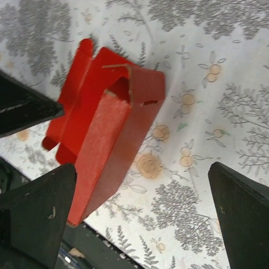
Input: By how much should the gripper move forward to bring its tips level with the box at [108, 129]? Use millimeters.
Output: 39 mm
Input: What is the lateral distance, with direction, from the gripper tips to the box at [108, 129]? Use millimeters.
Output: left by 25 mm
